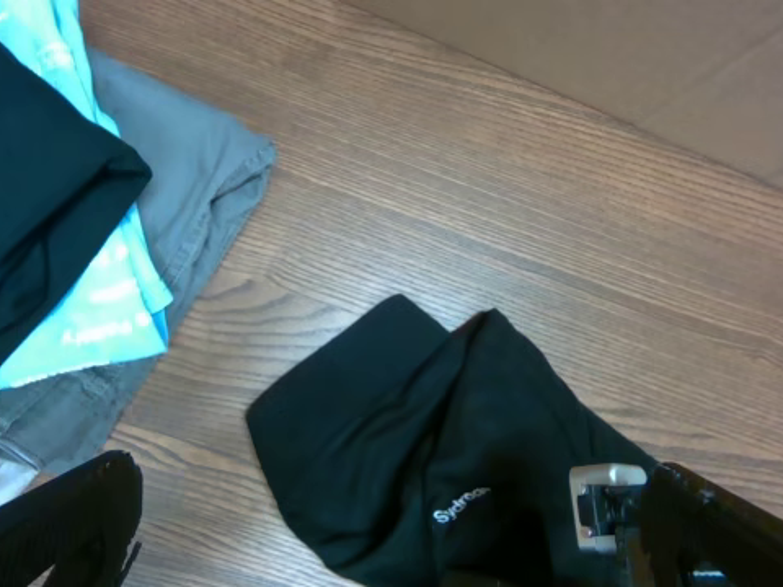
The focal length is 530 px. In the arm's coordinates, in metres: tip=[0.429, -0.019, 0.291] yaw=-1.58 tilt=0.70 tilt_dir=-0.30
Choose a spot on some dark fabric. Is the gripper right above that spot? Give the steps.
Dark fabric: at (7, 181)
Spot straight below the gripper: (295, 425)
Gap right in the image ≈ -0.148 m
Gap up in the image ≈ 0.116 m
Image right, in the arm's axes = (cos(yaw), sin(yaw)) = (cos(-1.58), sin(-1.58)) = (-0.009, -1.000)
Image up, in the arm's axes = (-sin(yaw), cos(yaw)) = (1.000, -0.009)
Move = gap right · image right + gap up · image up = -0.148 · (-0.009, -1.000) + 0.116 · (1.000, -0.009) = (0.117, 0.147) m
Target = tip + move = (0.429, -0.019) + (0.117, 0.147) = (0.546, 0.128) m
Distance to move = √(0.117² + 0.147²) = 0.188 m
Lined up (within 0.02 m)? 0.188 ≥ 0.02, so no
